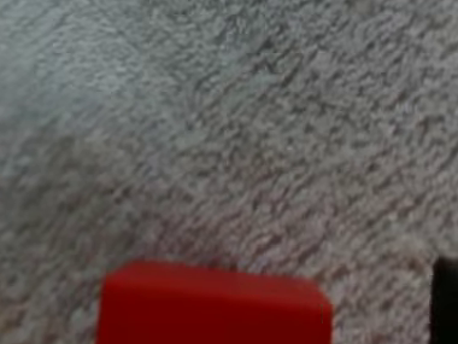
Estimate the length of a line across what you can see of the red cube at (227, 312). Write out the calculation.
True size ≈ 3.6 cm
Edges: (100, 312), (332, 312)
Size in pixels = 332 - 100 = 232 px
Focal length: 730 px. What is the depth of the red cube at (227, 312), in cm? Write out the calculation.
Depth = focal length × true size / size in pixels = 730 × 3.6 / 232 = 11.3 cm
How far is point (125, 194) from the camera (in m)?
0.162
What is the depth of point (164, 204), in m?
0.160
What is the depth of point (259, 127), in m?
0.162
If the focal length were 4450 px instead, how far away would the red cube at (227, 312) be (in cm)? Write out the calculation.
Depth = focal length × true size / size in pixels = 4450 × 3.6 / 232 = 69.1 cm
